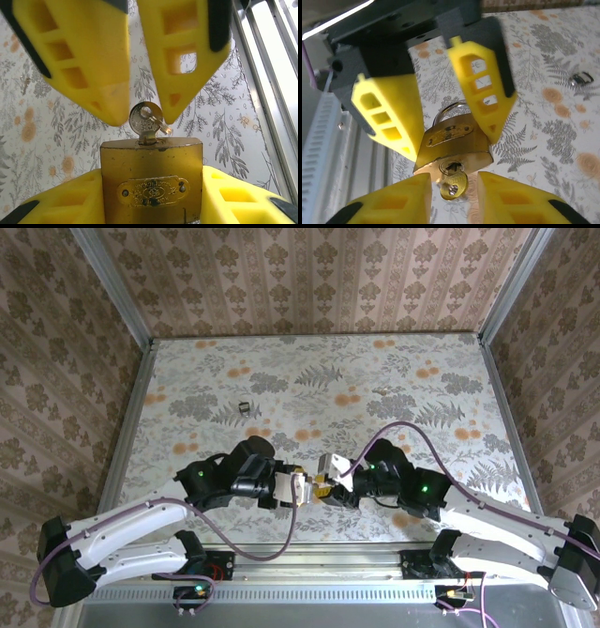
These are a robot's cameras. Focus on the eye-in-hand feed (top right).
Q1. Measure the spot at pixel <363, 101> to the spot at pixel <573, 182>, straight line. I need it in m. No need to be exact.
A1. 0.31

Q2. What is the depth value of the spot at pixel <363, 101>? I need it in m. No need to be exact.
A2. 0.10

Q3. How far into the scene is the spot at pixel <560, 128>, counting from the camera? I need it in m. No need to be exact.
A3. 0.33

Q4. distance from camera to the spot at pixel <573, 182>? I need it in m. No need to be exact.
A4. 0.27

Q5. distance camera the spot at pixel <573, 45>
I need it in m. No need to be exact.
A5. 0.48

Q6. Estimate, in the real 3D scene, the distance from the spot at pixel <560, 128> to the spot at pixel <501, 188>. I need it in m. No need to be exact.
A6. 0.31

